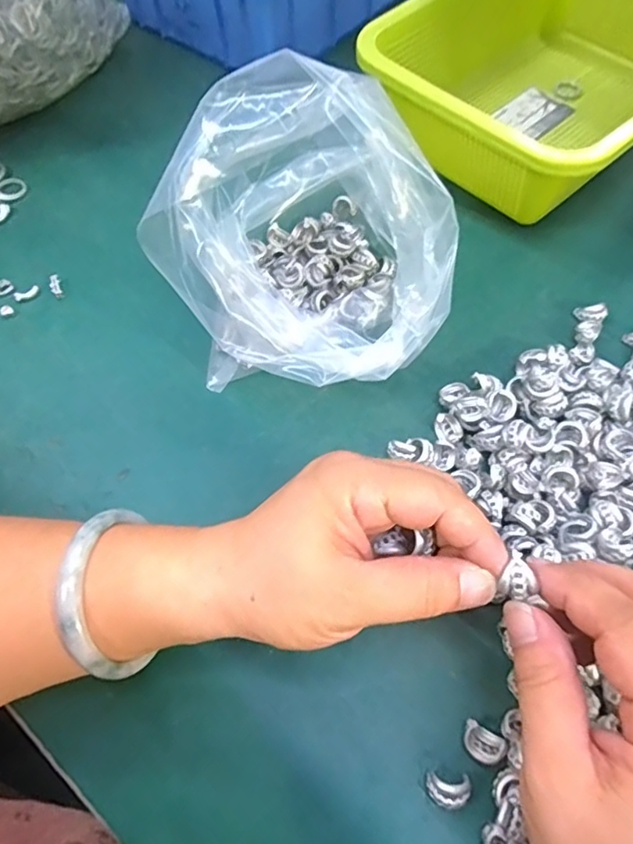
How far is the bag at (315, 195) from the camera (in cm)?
30.5
